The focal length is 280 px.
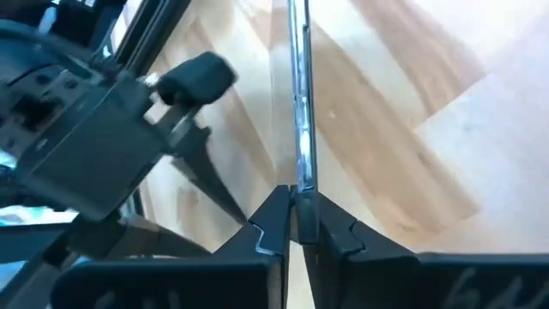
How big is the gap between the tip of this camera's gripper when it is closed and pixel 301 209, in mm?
33

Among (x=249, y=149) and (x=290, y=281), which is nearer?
(x=290, y=281)

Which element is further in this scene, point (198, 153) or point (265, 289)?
point (198, 153)

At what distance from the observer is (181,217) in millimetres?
278

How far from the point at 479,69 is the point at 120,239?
0.206 metres

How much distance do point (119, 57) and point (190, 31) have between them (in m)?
0.147

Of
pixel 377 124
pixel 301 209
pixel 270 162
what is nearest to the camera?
pixel 301 209

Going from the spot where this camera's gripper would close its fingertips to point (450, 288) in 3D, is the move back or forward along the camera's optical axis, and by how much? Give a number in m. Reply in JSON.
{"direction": "back", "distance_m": 0.074}

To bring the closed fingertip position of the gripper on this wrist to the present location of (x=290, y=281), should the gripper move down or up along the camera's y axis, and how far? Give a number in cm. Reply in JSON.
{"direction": "down", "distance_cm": 6.5}

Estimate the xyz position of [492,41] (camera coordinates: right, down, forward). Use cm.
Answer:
(10.3, -5.3, 12.9)

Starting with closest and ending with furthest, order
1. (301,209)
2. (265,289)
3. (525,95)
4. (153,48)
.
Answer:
1. (265,289)
2. (301,209)
3. (525,95)
4. (153,48)

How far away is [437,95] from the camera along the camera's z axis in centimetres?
14.1

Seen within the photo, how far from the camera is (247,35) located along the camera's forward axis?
0.246 metres

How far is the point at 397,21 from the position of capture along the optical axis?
0.523 ft

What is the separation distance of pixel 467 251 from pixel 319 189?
0.082 metres

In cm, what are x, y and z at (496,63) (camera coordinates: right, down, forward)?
(10.3, -4.2, 12.7)

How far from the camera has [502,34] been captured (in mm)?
127

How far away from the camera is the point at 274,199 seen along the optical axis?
0.295ft

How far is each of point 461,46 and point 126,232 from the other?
204mm

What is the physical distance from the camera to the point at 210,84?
0.166m

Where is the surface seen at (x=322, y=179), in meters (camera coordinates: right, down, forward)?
(0.031, 0.016, 0.178)

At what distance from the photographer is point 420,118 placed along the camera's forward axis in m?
0.145

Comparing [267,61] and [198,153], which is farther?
[267,61]

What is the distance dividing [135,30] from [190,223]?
27.6 cm

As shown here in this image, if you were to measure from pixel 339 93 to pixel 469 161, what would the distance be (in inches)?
3.23

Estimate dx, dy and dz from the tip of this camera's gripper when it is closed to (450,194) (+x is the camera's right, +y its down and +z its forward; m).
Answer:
(0.074, 0.000, 0.023)

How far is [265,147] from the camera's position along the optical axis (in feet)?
0.705
